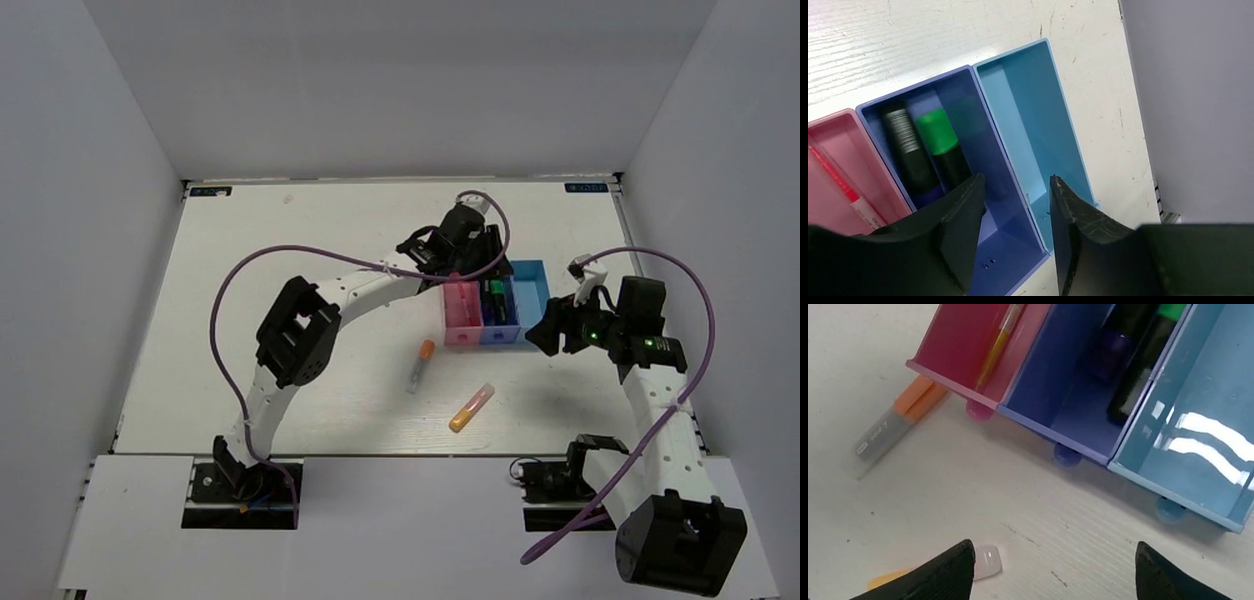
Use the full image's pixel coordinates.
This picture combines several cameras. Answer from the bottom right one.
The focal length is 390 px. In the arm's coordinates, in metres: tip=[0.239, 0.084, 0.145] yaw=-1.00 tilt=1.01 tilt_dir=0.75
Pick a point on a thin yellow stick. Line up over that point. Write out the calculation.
Thin yellow stick: pixel (1008, 316)
Spot straight below the gripper: (1114, 547)
Gap right in the image ≈ -0.079 m
Gap up in the image ≈ 0.178 m
Image right, in the arm's axes = (cos(yaw), sin(yaw)) = (cos(-1.00), sin(-1.00)) = (0.540, -0.841)
Image up, in the arm's axes = (-sin(yaw), cos(yaw)) = (0.841, 0.540)
Move = gap right · image right + gap up · image up = -0.079 · (0.540, -0.841) + 0.178 · (0.841, 0.540) = (0.107, 0.163) m
Goal = tip + move = (0.239, 0.084) + (0.107, 0.163) = (0.346, 0.247) m
Distance to move = √(0.107² + 0.163²) = 0.195 m
Lined up to begin with (within 0.02 m)? 0.195 ≥ 0.02, so no
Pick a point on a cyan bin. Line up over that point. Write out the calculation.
Cyan bin: pixel (1240, 371)
Spot straight below the gripper: (1114, 547)
Gap right in the image ≈ 0.087 m
Gap up in the image ≈ 0.117 m
Image right, in the arm's axes = (cos(yaw), sin(yaw)) = (cos(-1.00), sin(-1.00)) = (0.540, -0.841)
Image up, in the arm's axes = (-sin(yaw), cos(yaw)) = (0.841, 0.540)
Move = gap right · image right + gap up · image up = 0.087 · (0.540, -0.841) + 0.117 · (0.841, 0.540) = (0.145, -0.010) m
Goal = tip + move = (0.239, 0.084) + (0.145, -0.010) = (0.384, 0.074) m
Distance to move = √(0.145² + (-0.010)²) = 0.145 m
Lined up to begin with (within 0.02 m)? 0.145 ≥ 0.02, so no
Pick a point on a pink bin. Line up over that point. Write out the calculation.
Pink bin: pixel (965, 321)
Spot straight below the gripper: (1114, 547)
Gap right in the image ≈ -0.094 m
Gap up in the image ≈ 0.155 m
Image right, in the arm's axes = (cos(yaw), sin(yaw)) = (cos(-1.00), sin(-1.00)) = (0.540, -0.841)
Image up, in the arm's axes = (-sin(yaw), cos(yaw)) = (0.841, 0.540)
Move = gap right · image right + gap up · image up = -0.094 · (0.540, -0.841) + 0.155 · (0.841, 0.540) = (0.080, 0.163) m
Goal = tip + move = (0.239, 0.084) + (0.080, 0.163) = (0.319, 0.247) m
Distance to move = √(0.080² + 0.163²) = 0.182 m
Lined up to begin with (within 0.02 m)? 0.182 ≥ 0.02, so no
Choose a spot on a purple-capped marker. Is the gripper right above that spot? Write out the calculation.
Purple-capped marker: pixel (1110, 346)
Spot straight below the gripper: (1114, 547)
Gap right in the image ≈ 0.003 m
Gap up in the image ≈ 0.137 m
Image right, in the arm's axes = (cos(yaw), sin(yaw)) = (cos(-1.00), sin(-1.00)) = (0.540, -0.841)
Image up, in the arm's axes = (-sin(yaw), cos(yaw)) = (0.841, 0.540)
Move = gap right · image right + gap up · image up = 0.003 · (0.540, -0.841) + 0.137 · (0.841, 0.540) = (0.117, 0.071) m
Goal = tip + move = (0.239, 0.084) + (0.117, 0.071) = (0.356, 0.155) m
Distance to move = √(0.117² + 0.071²) = 0.137 m
Lined up (within 0.02 m)? 0.137 ≥ 0.02, so no
